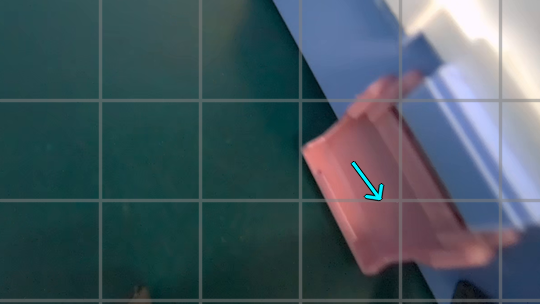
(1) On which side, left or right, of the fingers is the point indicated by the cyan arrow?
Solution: right
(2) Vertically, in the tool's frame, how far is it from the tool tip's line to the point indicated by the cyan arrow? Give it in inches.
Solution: up by 0.9 inches
